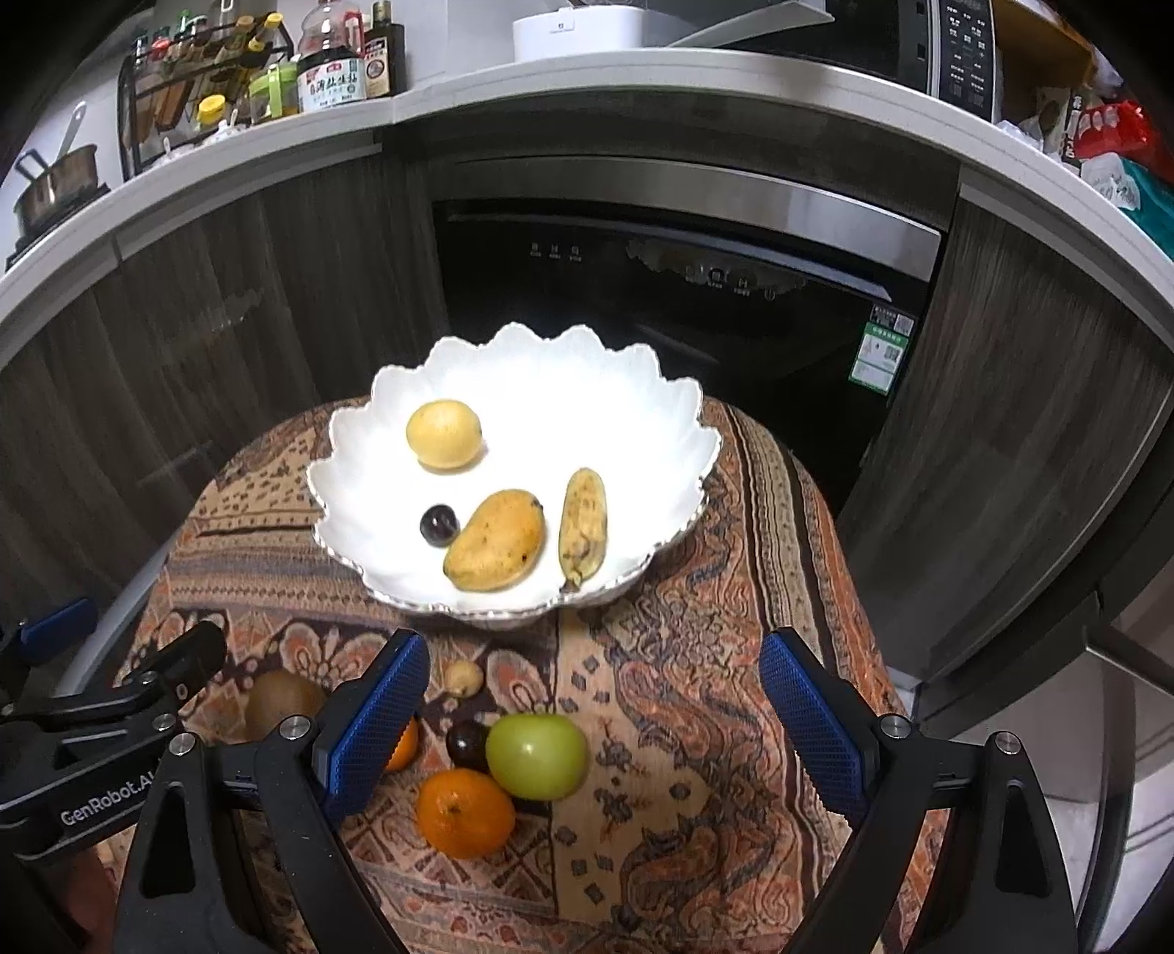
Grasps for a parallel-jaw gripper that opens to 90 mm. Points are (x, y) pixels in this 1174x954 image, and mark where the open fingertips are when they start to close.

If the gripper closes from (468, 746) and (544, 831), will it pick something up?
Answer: Yes

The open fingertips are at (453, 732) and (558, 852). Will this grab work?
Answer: Yes

